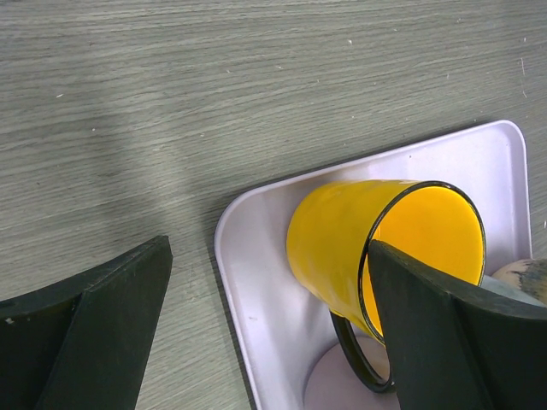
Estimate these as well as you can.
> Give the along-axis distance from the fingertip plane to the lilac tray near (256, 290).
1.6 centimetres
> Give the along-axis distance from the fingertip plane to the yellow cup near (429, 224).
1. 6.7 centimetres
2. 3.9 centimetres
2
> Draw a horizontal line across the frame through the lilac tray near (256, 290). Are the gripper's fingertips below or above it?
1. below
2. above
2
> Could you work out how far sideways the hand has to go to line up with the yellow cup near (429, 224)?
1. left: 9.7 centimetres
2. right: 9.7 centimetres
2
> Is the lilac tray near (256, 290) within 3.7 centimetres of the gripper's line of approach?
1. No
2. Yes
1
